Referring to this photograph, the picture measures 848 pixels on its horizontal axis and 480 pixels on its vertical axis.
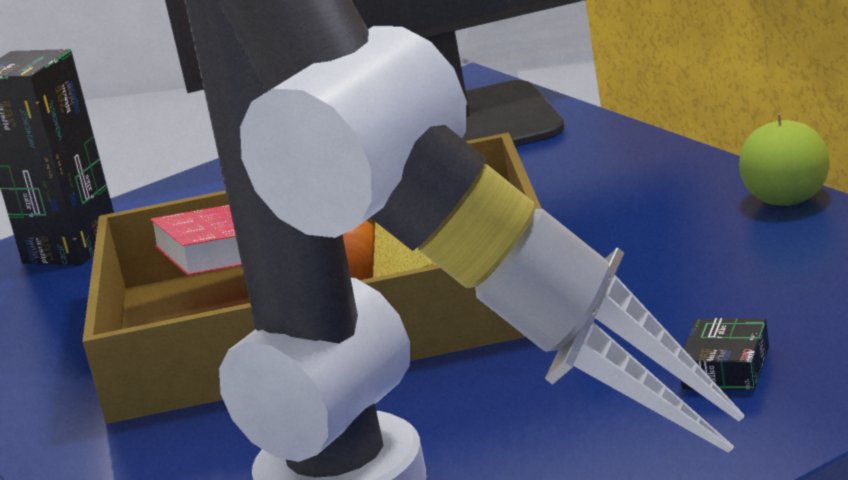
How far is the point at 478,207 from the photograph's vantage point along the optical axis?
109.4 centimetres

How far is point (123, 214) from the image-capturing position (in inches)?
68.16

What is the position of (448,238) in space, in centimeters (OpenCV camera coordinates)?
(1.4, -0.1, 109.7)

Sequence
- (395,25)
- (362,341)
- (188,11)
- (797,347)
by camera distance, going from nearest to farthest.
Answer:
(188,11) → (362,341) → (797,347) → (395,25)

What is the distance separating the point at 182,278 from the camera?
5.767ft

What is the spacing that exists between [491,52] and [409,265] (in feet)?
5.631

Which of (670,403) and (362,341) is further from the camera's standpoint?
(362,341)

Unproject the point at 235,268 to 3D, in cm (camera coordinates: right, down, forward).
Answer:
(-17.3, 2.6, 175.7)

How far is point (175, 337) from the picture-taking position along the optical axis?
150.7cm

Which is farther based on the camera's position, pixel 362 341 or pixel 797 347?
pixel 797 347

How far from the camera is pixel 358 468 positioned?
1327 mm

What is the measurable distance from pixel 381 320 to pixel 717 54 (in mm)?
857

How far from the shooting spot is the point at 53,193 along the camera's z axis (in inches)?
71.17

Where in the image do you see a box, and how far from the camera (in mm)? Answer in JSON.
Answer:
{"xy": [49, 159], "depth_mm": 1791}

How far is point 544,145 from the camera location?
1907 millimetres

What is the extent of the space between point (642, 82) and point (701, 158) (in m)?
0.413

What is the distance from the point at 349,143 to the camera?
1054 mm

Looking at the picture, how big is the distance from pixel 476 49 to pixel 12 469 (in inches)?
75.11
